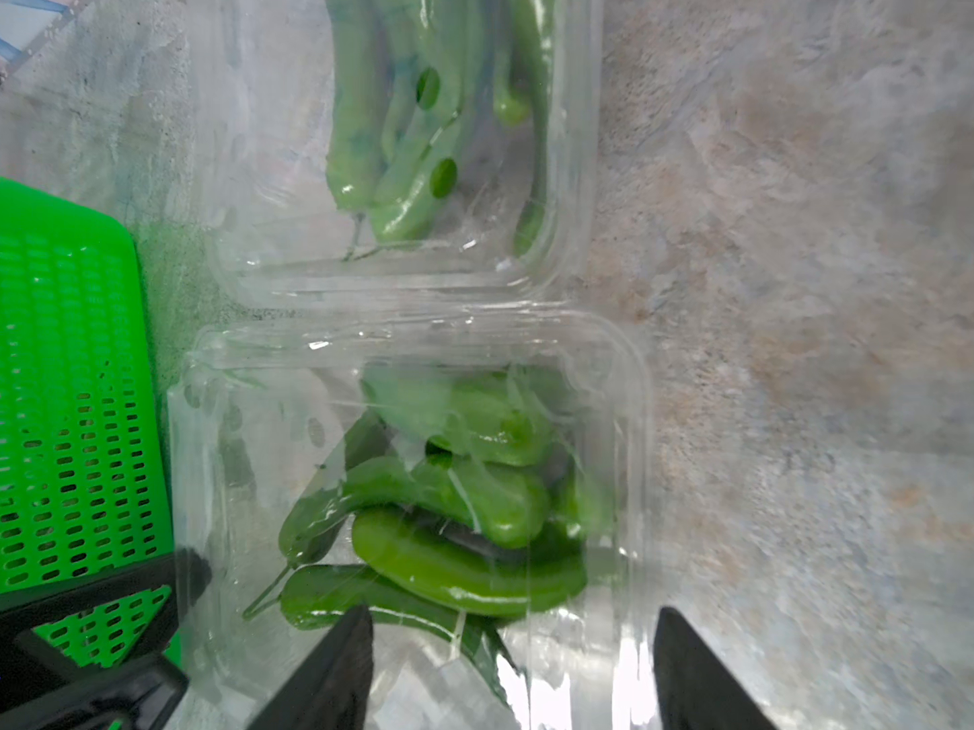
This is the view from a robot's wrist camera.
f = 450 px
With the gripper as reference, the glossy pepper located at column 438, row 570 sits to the left.
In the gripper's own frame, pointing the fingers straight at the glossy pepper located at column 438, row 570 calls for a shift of 1.1 inches left and 1.2 inches down.
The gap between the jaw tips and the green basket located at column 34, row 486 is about 11.9 inches.
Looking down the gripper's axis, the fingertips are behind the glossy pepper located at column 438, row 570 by 1.6 inches.
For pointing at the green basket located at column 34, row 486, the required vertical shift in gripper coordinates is down.
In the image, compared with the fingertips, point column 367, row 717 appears lower.
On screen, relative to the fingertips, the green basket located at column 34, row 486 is higher.
